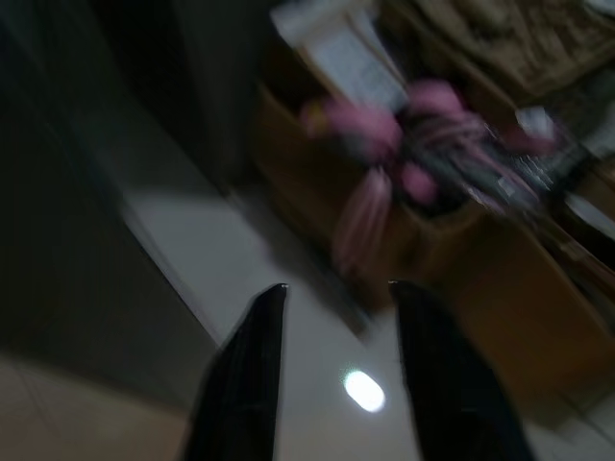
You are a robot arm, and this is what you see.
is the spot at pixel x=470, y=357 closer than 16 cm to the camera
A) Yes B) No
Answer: A
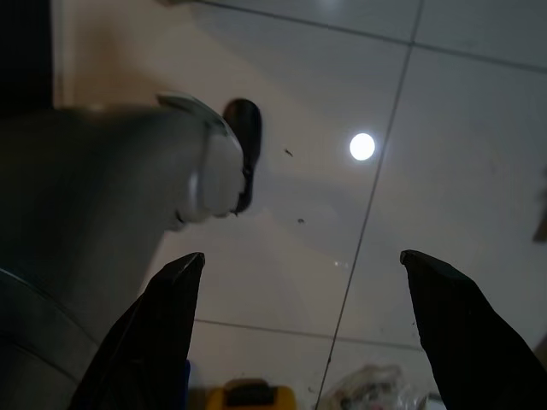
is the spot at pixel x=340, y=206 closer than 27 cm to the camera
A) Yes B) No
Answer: B
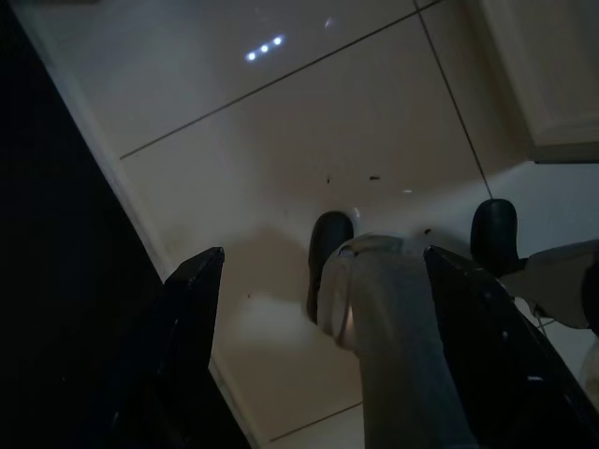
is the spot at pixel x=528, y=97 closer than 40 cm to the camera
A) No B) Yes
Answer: A
